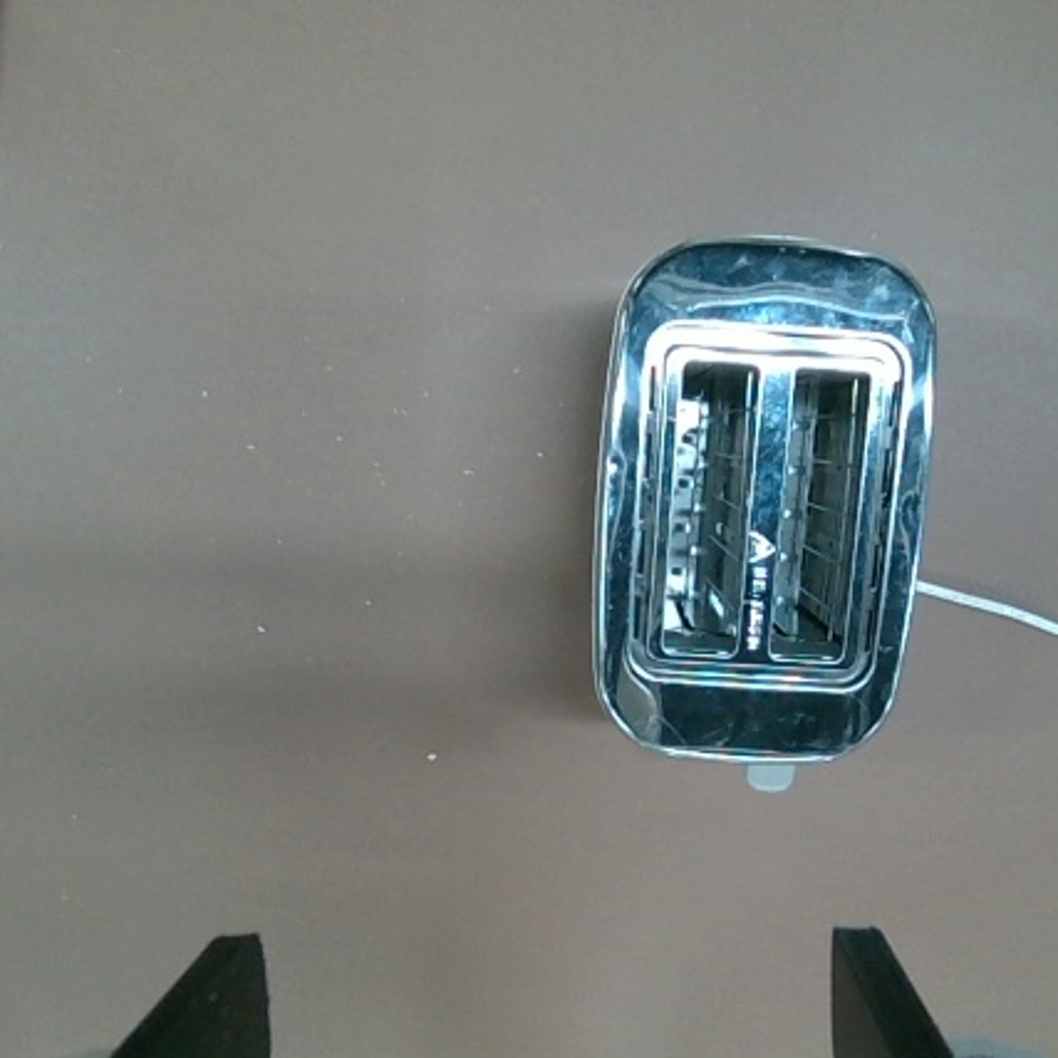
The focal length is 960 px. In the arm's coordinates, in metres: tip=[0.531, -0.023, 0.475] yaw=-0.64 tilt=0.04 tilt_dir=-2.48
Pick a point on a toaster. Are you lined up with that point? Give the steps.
Toaster: pixel (769, 566)
Going straight down, the gripper lands at: (591, 624)
Gap right in the picture: about 0.084 m
Gap up in the picture: about 0.028 m
Picture right, in the arm's axes = (cos(yaw), sin(yaw)) = (cos(-0.64), sin(-0.64)) = (0.802, -0.597)
Picture up, in the arm's axes = (-sin(yaw), cos(yaw)) = (0.597, 0.802)
Move = gap right * picture right + gap up * picture up = 0.084 * (0.802, -0.597) + 0.028 * (0.597, 0.802) = (0.084, -0.028) m
New position = tip + move = (0.531, -0.023) + (0.084, -0.028) = (0.615, -0.051) m
Length of the move = sqrt(0.084^2 + (-0.028)^2) = 0.089 m
Lined up (within 0.02 m)? 0.089 >= 0.02, so no
